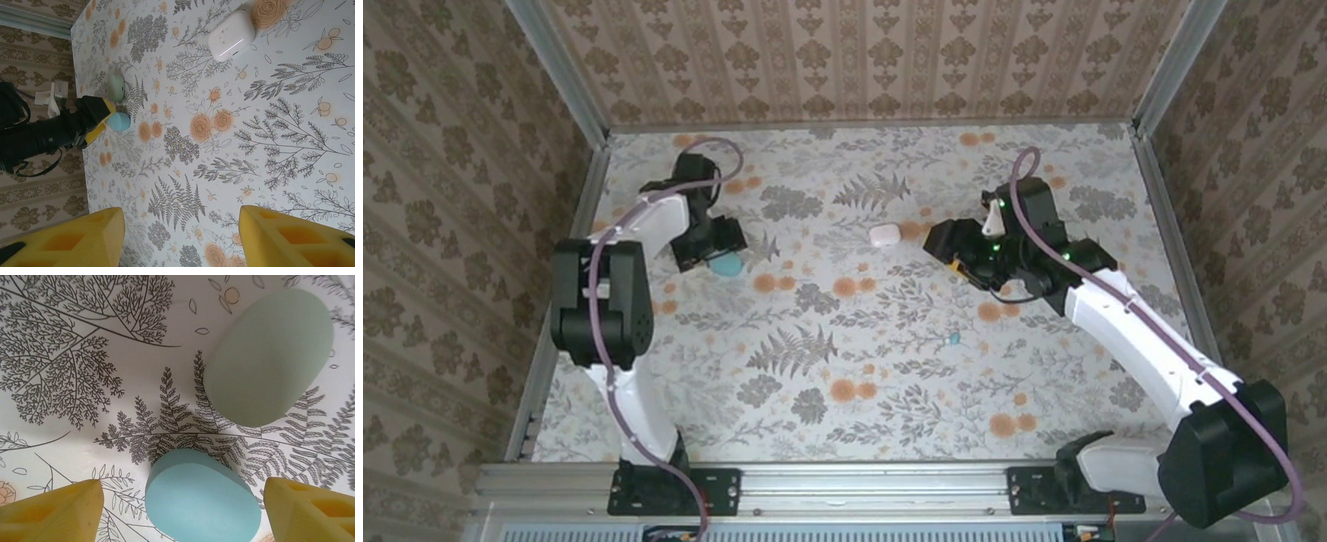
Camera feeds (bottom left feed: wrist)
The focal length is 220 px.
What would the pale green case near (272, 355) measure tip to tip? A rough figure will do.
6 cm
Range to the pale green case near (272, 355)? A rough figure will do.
9 cm
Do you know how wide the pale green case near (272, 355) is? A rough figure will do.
4 cm
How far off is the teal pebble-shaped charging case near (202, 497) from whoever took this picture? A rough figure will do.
10 cm
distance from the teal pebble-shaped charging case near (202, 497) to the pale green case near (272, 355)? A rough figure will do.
7 cm
